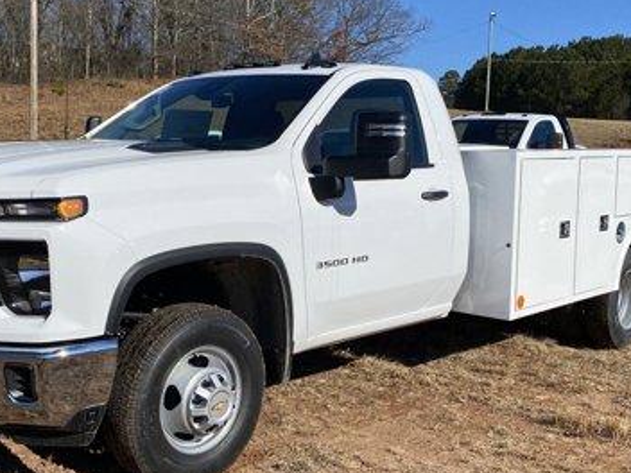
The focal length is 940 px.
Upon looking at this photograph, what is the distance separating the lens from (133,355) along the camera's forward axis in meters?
3.90

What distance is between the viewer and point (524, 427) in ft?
17.7

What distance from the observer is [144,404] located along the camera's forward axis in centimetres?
389

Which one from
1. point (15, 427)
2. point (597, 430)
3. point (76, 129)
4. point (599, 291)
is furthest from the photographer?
point (76, 129)

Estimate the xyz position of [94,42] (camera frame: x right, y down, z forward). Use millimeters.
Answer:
(-13977, -12282, 58688)

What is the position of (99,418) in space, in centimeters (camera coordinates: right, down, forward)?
(-87, 73, 375)

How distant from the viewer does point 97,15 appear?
5846 cm

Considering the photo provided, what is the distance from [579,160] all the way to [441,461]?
8.27ft

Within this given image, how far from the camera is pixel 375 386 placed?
6.09 metres

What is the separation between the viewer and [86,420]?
3710 millimetres

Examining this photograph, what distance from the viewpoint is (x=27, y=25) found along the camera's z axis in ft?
185

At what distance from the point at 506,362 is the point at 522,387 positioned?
2.03 feet

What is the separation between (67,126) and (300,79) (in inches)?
1350

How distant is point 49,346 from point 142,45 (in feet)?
192

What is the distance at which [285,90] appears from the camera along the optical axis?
5019 millimetres

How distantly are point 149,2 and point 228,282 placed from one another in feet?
185

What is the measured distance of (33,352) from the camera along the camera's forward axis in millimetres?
3575

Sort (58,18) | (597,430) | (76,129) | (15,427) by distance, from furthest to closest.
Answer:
(58,18), (76,129), (597,430), (15,427)

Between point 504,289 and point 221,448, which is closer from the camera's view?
point 221,448

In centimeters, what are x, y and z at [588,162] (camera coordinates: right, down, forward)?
(184, -50, 644)

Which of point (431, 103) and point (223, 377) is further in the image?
point (431, 103)

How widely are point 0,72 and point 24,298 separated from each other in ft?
189

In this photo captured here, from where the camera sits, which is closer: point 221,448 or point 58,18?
point 221,448
